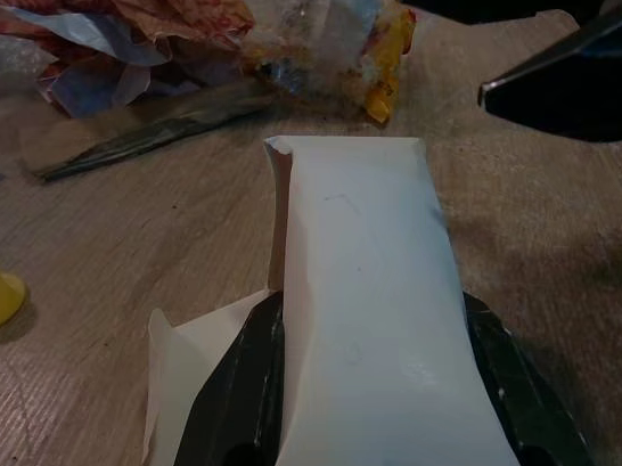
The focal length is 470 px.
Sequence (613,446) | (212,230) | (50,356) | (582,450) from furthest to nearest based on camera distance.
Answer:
1. (212,230)
2. (50,356)
3. (613,446)
4. (582,450)

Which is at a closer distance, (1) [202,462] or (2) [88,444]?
(1) [202,462]

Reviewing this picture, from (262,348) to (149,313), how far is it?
0.11m

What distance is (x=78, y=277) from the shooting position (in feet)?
0.62

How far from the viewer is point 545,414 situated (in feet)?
0.21

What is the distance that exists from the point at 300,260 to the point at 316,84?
21.5cm

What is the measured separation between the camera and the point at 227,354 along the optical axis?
78 millimetres

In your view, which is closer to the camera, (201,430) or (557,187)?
(201,430)

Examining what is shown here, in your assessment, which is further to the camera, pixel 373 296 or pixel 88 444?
pixel 88 444

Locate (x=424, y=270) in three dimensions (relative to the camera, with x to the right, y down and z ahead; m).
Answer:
(0.020, 0.007, 0.083)

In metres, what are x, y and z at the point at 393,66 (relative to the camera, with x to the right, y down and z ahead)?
(0.049, -0.099, 0.276)

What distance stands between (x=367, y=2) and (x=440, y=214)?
0.654 feet

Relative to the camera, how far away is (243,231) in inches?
8.12

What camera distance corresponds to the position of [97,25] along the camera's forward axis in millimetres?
253

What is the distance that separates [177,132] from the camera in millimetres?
263

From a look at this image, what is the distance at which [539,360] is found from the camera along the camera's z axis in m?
0.15

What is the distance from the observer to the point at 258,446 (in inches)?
2.47

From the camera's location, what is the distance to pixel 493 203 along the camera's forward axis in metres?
0.22

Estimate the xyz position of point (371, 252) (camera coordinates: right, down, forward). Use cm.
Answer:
(1.1, 0.4, 8.5)

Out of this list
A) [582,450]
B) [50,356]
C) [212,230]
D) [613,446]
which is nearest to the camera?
[582,450]

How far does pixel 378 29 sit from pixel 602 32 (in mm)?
206

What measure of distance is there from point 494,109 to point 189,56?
0.23 metres

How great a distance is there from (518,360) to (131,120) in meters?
0.24
